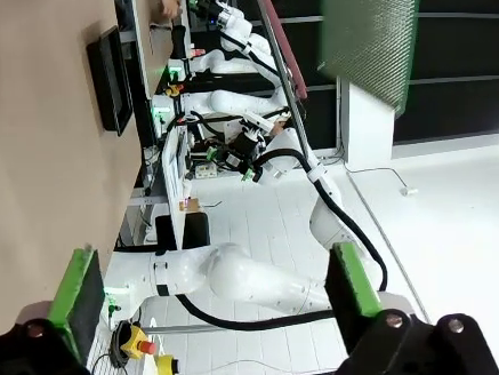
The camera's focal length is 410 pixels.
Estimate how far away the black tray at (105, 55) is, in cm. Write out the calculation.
Physical span ≈ 18.3 cm
Edge pixels: (101, 37), (120, 135)
Apparent span = √((120 − 101)² + (135 − 37)²) = 100 px
Distance = focal length × physical span / apparent span = 410 × 18.3 / 100 = 75.0 cm
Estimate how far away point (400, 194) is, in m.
4.45
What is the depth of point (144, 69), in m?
1.82
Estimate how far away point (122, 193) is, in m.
0.82
